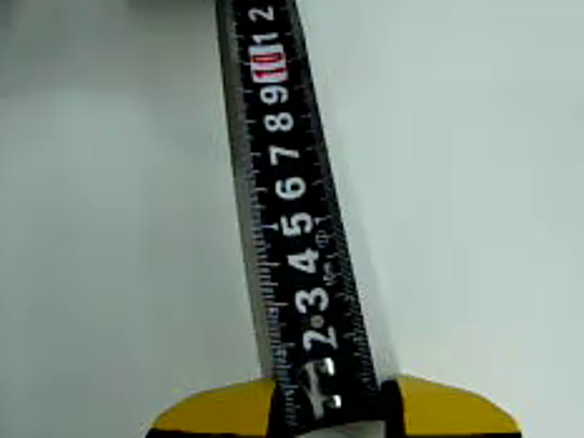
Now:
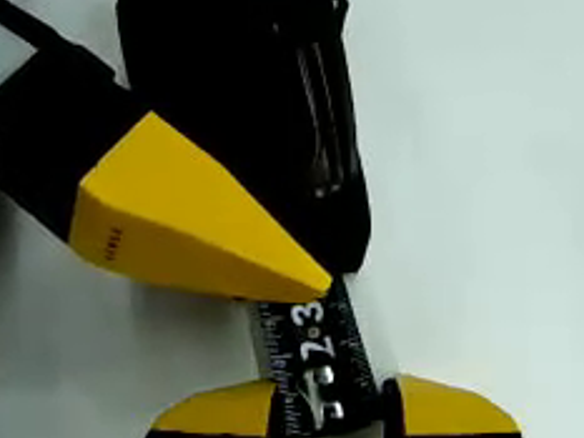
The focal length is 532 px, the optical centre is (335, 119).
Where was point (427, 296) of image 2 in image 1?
[354, 0]
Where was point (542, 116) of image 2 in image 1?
out of view
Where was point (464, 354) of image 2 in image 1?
[381, 42]
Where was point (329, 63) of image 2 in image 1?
out of view
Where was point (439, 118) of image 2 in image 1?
out of view
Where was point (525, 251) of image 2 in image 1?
out of view
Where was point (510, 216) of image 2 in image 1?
out of view
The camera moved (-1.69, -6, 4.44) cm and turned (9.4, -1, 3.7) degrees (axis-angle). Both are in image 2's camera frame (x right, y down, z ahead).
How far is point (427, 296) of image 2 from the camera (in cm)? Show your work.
Match in image 1: (354, 0)
Lens distortion: too large to triangulate
Depth by eye ≈ 13.8 cm
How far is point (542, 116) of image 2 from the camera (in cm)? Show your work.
Match in image 1: out of view, so can't triangulate
Depth by eye ≈ 17.0 cm
